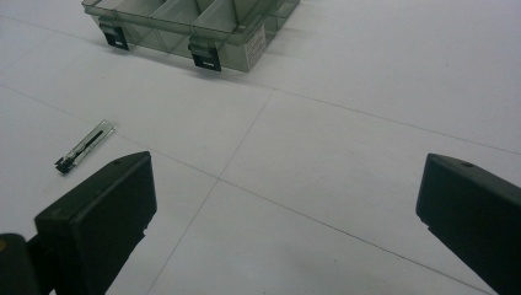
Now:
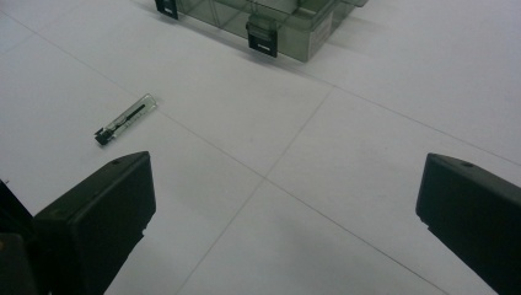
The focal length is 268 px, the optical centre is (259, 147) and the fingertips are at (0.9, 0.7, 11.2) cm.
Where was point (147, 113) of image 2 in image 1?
[105, 138]
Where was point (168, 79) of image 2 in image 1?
[124, 104]
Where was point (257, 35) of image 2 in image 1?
[200, 53]
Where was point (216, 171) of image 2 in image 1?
[174, 179]
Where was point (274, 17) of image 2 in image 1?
[212, 36]
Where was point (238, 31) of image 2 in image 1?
[185, 53]
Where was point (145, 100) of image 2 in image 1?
[102, 126]
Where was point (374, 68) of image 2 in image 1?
[308, 69]
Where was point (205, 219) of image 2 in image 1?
[167, 224]
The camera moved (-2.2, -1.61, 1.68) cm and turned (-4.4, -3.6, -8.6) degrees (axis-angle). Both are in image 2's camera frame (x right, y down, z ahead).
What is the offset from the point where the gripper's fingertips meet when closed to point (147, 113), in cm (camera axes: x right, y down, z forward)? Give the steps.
In image 1: (105, 138)
Lens distortion: small
With the camera's turn undone = (105, 138) rotated by (4.4, 3.6, 8.6) degrees = (130, 97)
Shift in x = 130 − 147 = -17 px
Pixels from centre = 130 − 259 = -129 px
Depth = (focal length × move right − pixels from centre × move ahead) / shift = (268 × (-2.2) − (-129) × 1.68) / (-17) = (-589.6 − (-216.72)) / (-17) = -372.88 / (-17) = 21.9 cm
Right of the camera ≈ -9.3 cm
Down from the camera ≈ -2.7 cm
Offset = (right, down, depth) − fingertips = (-9.3, -2.7, 21.9) − (0.9, 0.7, 11.2) = (-10.2, -3.4, 10.7) cm
Is that point where the fingertips would close? no
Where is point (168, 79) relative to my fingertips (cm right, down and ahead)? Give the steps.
In image 1: (124, 104)
Lens distortion: small, but the point shifts too little to triangulate reliably
Depth ≈ 23.0 cm
Right of the camera = (x − centre x) × depth / focal length = (168 − 259) × 23.0 / 268 = -7.8 cm
Down from the camera = (y − centre y) × depth / focal length = (79 − 147) × 23.0 / 268 = -5.8 cm
Offset = (right, down, depth) − fingertips = (-7.8, -5.8, 23.0) − (0.9, 0.7, 11.2) = (-8.7, -6.5, 11.8) cm
Is that point where the fingertips would close? no
